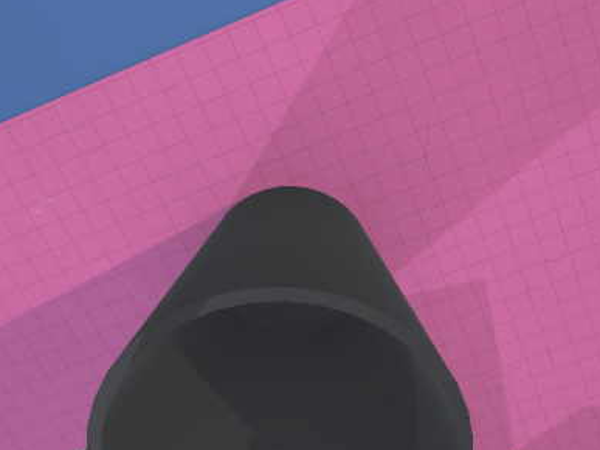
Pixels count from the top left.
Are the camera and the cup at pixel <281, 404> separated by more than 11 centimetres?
Yep.
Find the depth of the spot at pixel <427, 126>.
Looks like 21.1 centimetres.
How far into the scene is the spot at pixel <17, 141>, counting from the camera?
About 21.4 centimetres.
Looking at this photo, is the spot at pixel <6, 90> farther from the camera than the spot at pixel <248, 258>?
Yep.
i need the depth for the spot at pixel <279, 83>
Looks like 20.6 centimetres.
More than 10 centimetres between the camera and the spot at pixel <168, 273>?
Yep.
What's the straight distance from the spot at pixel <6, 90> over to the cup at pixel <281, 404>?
13.0 centimetres
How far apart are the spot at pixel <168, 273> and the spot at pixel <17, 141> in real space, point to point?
About 6.5 centimetres, straight-line.
